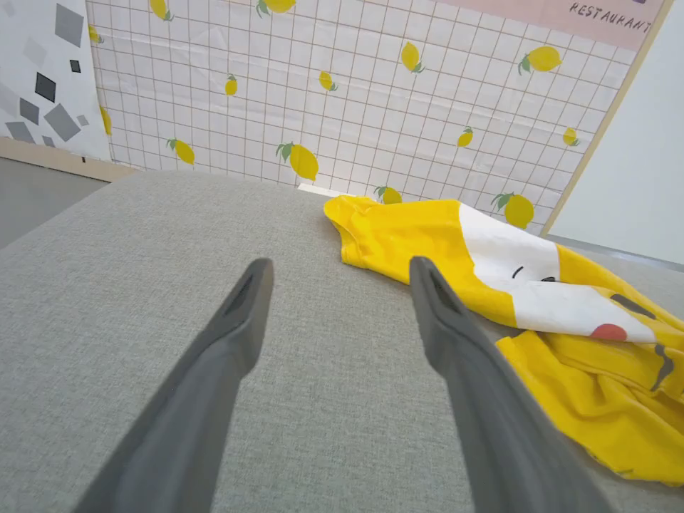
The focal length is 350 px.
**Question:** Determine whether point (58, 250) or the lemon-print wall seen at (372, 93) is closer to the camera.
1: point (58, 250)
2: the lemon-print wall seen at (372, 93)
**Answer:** 1

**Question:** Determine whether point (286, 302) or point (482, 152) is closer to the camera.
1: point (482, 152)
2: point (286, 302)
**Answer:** 2

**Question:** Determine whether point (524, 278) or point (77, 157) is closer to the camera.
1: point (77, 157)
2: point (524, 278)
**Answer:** 2

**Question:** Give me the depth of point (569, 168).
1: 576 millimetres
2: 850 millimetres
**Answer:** 2

